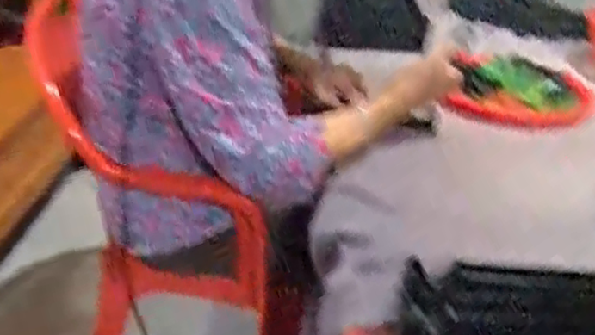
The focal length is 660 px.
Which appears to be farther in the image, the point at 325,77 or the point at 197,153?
the point at 325,77

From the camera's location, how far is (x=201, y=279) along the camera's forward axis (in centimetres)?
105.9

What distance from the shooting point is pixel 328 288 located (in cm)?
69.5

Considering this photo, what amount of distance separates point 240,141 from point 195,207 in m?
0.171

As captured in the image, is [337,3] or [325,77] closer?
[325,77]

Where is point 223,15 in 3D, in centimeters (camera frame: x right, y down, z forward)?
(-9.4, -19.2, 83.9)

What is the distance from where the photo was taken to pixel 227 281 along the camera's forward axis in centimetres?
105.9

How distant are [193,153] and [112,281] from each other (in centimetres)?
32.7

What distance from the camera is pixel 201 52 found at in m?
0.741

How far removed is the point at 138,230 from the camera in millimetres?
973

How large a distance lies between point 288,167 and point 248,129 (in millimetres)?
99

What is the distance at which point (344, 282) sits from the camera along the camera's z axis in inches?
27.45

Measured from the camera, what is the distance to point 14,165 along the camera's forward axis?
1.388 meters

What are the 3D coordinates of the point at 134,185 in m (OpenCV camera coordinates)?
(-0.219, 0.024, 0.889)

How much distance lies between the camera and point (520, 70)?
1077 millimetres

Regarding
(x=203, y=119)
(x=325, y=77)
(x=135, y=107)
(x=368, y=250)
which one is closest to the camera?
(x=368, y=250)

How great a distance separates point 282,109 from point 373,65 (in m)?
0.530

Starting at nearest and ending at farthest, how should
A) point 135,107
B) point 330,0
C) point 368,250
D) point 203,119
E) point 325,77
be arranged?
1. point 368,250
2. point 203,119
3. point 135,107
4. point 325,77
5. point 330,0

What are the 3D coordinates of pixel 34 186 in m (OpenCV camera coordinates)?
(-0.575, 0.041, 1.444)

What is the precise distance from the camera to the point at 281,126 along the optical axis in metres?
0.808

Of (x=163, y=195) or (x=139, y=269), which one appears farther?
(x=139, y=269)

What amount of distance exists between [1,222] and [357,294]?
1.039 meters

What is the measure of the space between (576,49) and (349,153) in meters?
0.706
